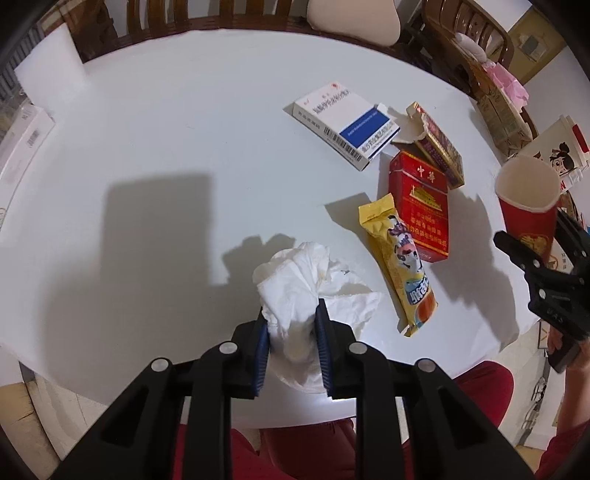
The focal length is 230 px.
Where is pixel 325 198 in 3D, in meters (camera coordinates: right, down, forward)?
(0.024, -0.038, 0.170)

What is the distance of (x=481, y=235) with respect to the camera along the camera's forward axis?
0.653ft

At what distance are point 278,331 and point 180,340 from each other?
8.3 centimetres

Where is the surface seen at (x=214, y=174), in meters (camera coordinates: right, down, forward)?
(-0.060, -0.056, 0.159)

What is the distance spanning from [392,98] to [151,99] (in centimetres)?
28.2

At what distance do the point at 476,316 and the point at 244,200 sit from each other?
25.8 cm

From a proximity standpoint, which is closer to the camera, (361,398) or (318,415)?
(361,398)

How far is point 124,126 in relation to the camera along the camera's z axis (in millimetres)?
153

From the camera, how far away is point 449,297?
174 mm

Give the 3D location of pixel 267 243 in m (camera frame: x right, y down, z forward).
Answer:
(-0.018, -0.003, 0.155)

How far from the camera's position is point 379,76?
22.9cm

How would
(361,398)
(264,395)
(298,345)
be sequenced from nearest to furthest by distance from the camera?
(361,398)
(298,345)
(264,395)

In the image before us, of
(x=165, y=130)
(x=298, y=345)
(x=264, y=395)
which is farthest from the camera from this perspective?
(x=165, y=130)

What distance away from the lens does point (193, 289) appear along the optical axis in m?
0.140

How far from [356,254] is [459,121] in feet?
1.033

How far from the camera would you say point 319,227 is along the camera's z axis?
0.164m

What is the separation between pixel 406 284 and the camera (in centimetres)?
14.6

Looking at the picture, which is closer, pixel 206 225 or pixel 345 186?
pixel 206 225

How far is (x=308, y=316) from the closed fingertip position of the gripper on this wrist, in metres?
0.033

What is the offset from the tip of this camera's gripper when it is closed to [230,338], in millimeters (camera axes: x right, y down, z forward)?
(-42, 25, 8)

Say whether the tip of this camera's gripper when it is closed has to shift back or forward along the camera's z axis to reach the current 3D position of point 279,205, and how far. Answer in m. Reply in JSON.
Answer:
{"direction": "forward", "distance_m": 0.032}

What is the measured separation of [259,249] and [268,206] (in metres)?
0.032

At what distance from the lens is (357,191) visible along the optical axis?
0.177 m

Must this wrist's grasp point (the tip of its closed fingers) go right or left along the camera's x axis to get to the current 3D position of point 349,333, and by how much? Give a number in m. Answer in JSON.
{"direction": "right", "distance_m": 0.024}

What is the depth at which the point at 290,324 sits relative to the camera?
0.096m

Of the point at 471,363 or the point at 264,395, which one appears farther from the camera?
the point at 471,363

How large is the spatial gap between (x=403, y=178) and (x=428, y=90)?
0.829ft
